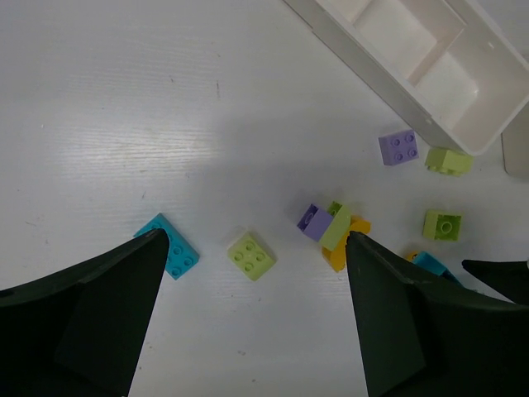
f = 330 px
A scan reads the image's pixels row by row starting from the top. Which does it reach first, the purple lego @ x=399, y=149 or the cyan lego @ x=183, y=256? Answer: The purple lego
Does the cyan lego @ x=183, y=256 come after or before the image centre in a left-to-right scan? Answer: Before
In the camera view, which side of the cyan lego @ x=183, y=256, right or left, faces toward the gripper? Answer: Right
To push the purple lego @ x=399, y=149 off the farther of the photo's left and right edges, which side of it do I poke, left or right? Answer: Right
